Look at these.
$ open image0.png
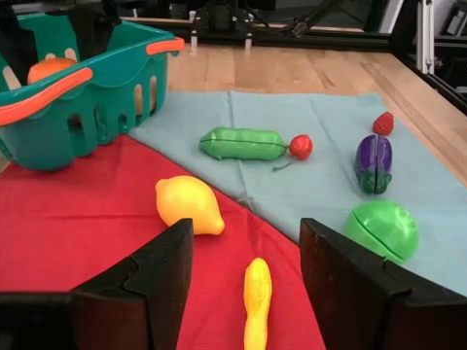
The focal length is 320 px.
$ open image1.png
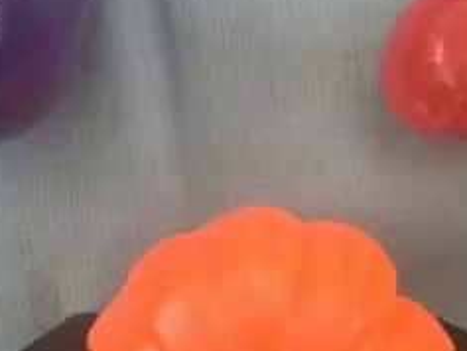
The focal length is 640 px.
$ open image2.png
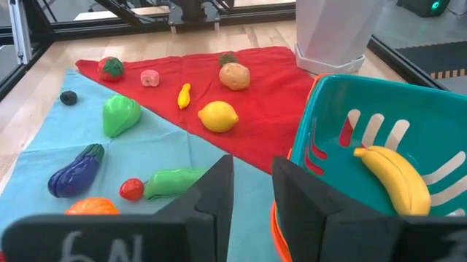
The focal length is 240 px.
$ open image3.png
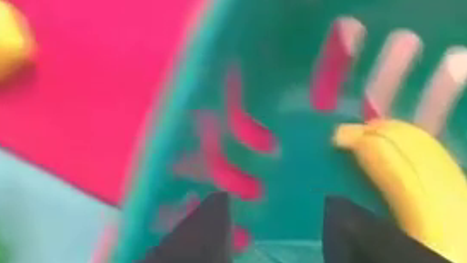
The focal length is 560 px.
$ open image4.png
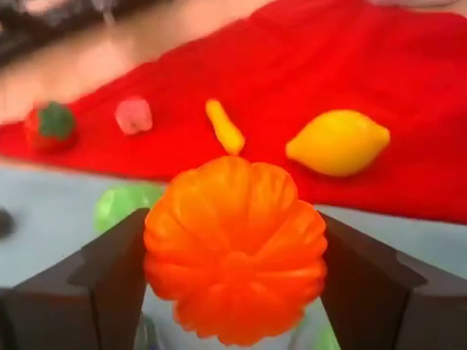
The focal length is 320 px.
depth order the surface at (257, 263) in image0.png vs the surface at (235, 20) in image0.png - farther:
The surface at (235, 20) in image0.png.
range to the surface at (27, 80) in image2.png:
46.5 cm.
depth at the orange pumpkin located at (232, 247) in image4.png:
8.1 cm.
